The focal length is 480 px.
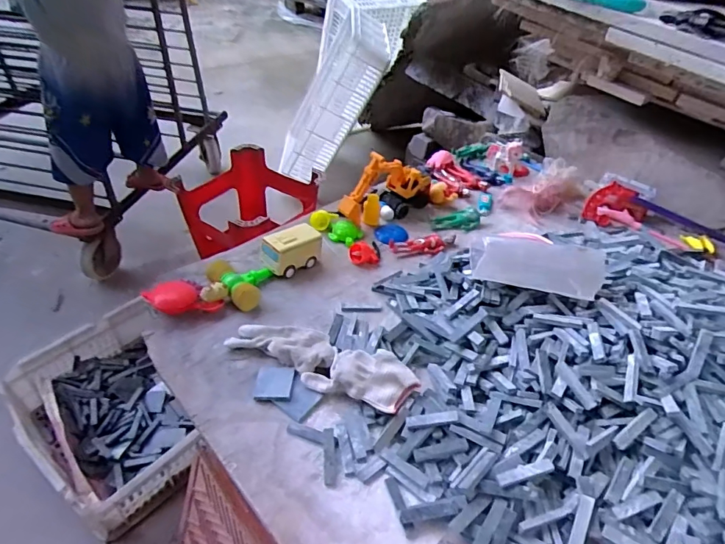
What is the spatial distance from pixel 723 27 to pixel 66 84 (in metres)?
1.022

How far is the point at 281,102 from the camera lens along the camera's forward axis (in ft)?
6.669

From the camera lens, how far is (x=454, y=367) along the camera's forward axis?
2.245ft

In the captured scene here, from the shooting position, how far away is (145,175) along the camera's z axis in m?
1.121

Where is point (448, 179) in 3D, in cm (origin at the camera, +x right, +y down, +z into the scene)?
(18.6, -20.0, 103.2)

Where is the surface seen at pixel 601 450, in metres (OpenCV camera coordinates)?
(0.282, 0.211, 0.568)

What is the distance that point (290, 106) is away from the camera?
2.081 m

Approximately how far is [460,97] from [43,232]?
43.21 inches

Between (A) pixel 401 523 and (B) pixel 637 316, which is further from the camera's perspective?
(B) pixel 637 316

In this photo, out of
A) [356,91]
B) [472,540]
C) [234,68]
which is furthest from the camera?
[234,68]

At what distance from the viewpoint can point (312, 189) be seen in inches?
52.87

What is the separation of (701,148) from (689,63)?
0.980 feet

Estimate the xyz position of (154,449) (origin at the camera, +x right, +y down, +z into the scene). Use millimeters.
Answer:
(-407, 348, 941)

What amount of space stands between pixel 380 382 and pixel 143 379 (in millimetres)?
588

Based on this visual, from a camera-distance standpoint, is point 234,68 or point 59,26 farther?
point 234,68

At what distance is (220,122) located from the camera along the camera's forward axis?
58.83 inches

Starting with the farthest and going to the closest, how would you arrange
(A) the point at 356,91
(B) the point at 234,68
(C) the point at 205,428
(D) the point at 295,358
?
(B) the point at 234,68 > (A) the point at 356,91 > (D) the point at 295,358 > (C) the point at 205,428

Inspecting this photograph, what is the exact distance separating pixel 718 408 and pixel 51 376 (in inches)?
41.87

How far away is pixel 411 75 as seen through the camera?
1424mm

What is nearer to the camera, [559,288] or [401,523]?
[401,523]

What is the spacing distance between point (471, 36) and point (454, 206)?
604 mm

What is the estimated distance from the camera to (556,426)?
57.9 centimetres

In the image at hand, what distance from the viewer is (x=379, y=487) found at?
0.557 m
